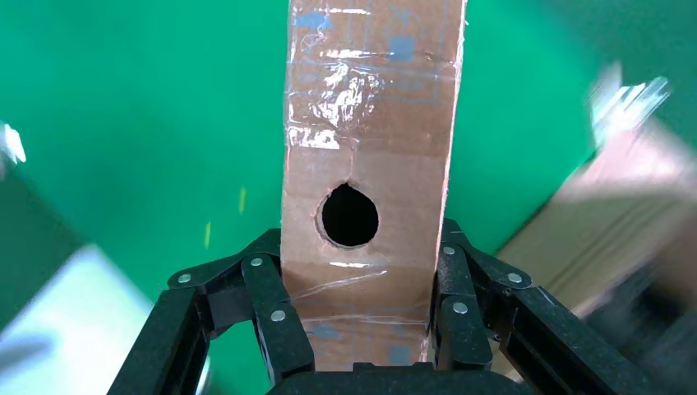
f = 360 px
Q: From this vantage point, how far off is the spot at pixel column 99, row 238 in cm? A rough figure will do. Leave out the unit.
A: 50
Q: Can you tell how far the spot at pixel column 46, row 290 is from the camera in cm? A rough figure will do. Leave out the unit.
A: 51
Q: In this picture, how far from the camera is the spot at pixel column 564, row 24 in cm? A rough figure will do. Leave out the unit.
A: 42
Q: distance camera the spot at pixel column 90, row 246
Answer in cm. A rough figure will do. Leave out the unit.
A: 50
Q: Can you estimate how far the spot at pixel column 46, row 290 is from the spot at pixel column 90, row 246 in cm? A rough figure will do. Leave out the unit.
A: 9
